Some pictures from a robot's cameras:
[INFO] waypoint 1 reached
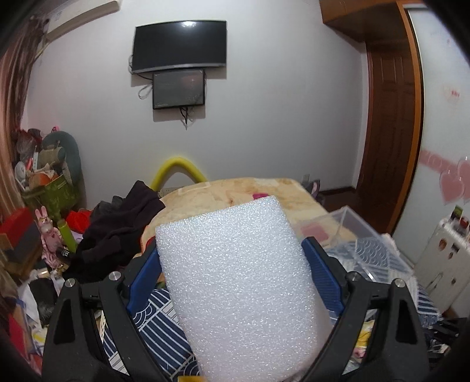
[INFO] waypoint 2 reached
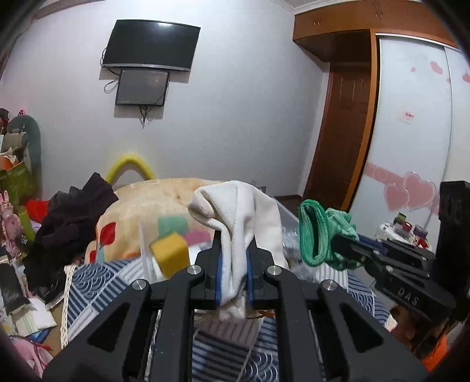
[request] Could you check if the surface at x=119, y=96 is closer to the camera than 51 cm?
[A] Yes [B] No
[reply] B
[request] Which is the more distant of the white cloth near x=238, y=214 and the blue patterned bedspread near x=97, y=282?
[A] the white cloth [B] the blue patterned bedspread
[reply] B
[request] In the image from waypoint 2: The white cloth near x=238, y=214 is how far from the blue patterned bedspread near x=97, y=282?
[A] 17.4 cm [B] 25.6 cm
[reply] B
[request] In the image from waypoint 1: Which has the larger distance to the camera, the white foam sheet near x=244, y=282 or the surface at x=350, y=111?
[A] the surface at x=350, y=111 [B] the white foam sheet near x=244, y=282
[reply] A
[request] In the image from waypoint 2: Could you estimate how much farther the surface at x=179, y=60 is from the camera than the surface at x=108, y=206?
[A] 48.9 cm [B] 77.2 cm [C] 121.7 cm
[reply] A
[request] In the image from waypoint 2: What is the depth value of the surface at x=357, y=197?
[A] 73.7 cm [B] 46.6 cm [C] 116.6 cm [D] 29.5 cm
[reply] C
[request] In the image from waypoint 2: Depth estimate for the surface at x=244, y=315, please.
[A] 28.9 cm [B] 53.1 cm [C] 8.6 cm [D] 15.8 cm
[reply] C
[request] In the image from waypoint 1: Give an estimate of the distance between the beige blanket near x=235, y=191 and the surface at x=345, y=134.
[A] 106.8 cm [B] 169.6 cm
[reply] B
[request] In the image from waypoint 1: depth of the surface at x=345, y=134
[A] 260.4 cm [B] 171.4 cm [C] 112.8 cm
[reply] B
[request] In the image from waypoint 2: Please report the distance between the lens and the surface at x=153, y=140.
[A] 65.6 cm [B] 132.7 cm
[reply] B
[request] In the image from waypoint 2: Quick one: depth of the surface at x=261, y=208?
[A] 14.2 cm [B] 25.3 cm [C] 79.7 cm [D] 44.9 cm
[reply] A
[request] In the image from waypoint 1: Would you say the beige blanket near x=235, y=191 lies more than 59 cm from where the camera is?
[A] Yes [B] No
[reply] A
